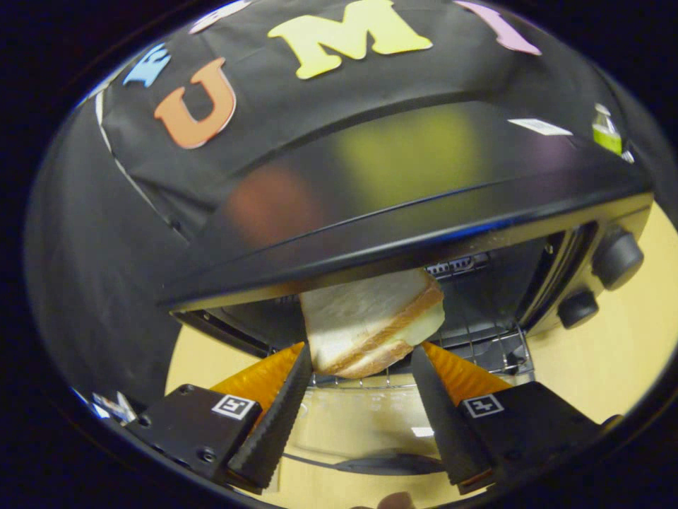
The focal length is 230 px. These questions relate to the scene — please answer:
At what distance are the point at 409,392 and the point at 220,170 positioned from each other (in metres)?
0.716

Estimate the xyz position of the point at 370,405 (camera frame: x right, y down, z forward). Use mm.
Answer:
(26, 174, 178)

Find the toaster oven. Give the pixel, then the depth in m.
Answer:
(399, 191), 0.085 m

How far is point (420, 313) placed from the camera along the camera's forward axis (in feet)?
0.411

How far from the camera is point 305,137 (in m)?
0.496

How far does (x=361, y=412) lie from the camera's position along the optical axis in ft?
0.574

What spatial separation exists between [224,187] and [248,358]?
545mm

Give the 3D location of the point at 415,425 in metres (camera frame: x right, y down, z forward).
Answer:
(0.064, 0.181, 0.140)

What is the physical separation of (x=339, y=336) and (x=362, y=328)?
17mm

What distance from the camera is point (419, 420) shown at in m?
0.143

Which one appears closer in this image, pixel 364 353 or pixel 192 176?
pixel 364 353

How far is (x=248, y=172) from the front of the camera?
56.5 cm

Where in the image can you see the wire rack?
(491, 350)

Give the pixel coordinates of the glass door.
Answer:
(364, 432)

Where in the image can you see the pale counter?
(639, 353)

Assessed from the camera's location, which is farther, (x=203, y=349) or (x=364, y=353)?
(x=203, y=349)

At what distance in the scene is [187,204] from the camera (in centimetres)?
62.8

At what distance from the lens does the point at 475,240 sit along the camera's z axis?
0.200ft

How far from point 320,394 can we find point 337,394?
0.072 ft

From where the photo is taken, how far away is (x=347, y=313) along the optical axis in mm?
139

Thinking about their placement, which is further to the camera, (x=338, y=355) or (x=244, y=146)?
(x=244, y=146)
